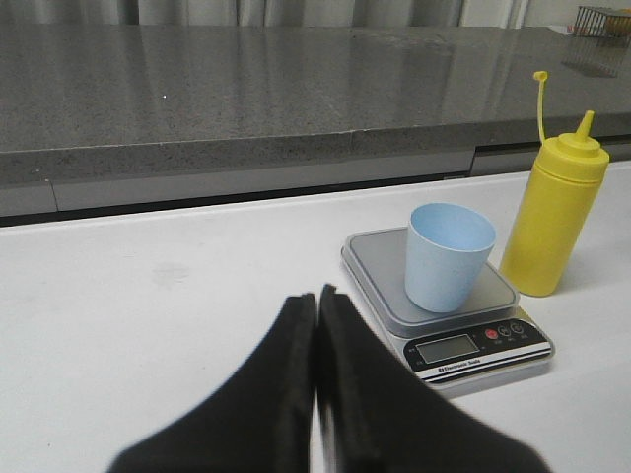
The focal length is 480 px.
The real width of the cup is roughly 2.7 inches.
Measured end to end, the cup is approximately 4.0 inches.
As the crow flies, the cup near (447,254) to the scale near (374,266) is 4.6 inches.
Given the cup and the scale, the farther one from the lens is the scale.
